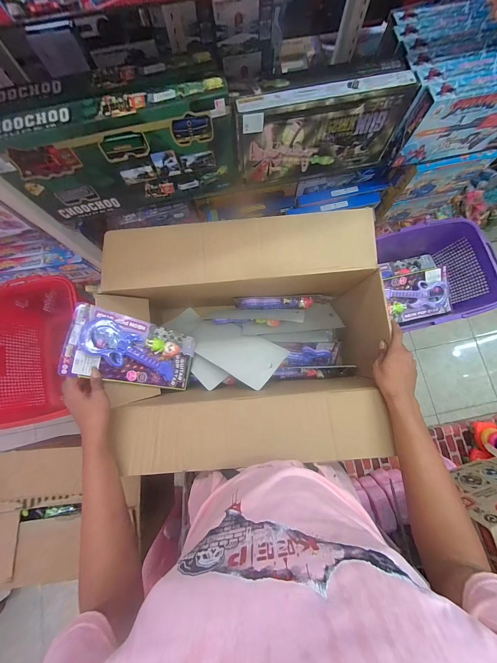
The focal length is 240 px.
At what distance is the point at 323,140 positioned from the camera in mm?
649

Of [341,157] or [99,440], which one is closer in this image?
[99,440]

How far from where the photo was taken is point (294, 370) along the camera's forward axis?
75.6cm

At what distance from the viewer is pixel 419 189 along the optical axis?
869 millimetres

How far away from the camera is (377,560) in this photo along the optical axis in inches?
9.03

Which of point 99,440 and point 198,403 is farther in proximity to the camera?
point 198,403

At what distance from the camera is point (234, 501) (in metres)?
0.343

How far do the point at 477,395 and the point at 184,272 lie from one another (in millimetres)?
1766

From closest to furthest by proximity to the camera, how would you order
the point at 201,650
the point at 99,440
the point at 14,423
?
the point at 201,650 < the point at 99,440 < the point at 14,423

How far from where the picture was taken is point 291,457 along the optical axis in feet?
1.578

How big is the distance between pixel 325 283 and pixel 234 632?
696 millimetres

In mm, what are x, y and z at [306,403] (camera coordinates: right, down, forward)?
(122, 152, 510)

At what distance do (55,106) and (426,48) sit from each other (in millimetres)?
875

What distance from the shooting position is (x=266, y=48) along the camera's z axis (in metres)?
0.686

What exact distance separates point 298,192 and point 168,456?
36.48 inches

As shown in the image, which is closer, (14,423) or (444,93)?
(444,93)

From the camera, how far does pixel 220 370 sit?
27.84 inches

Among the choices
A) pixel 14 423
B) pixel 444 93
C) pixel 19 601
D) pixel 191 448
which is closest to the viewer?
pixel 191 448

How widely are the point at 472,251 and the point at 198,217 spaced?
35.14 inches

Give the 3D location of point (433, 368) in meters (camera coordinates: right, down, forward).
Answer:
(1.113, 0.225, 1.466)

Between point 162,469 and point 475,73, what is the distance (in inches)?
44.88

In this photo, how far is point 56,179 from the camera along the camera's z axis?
0.600 m

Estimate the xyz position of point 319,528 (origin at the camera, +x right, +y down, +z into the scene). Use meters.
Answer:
(0.084, 0.236, 0.291)
